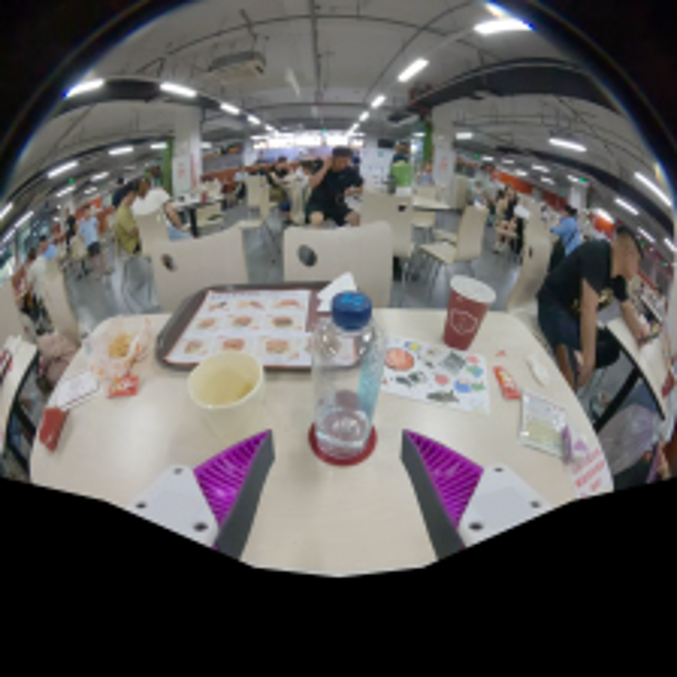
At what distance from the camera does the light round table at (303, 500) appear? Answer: 0.260 meters
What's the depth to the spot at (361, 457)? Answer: 0.306 meters
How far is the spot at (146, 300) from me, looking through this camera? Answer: 2.128 meters
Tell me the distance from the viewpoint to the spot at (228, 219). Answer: 4.038 meters
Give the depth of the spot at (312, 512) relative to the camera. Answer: 0.248 meters
